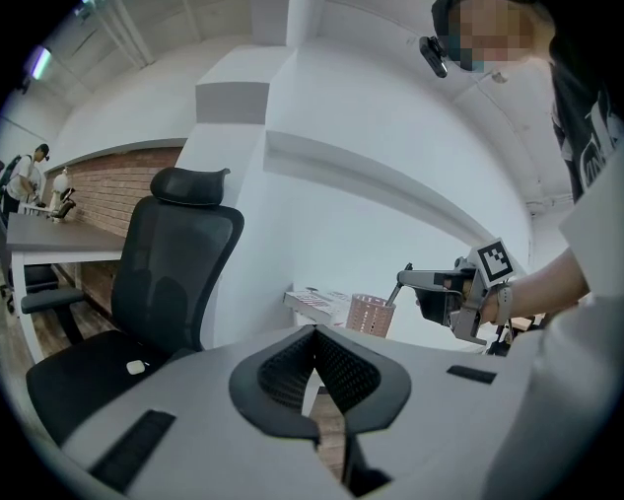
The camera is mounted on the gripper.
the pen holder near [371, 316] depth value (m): 0.234
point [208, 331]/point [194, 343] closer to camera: point [194, 343]
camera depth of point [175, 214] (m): 0.414
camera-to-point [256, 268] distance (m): 0.755
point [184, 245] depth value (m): 0.399
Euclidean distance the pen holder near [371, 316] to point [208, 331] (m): 0.671
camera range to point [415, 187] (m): 0.810
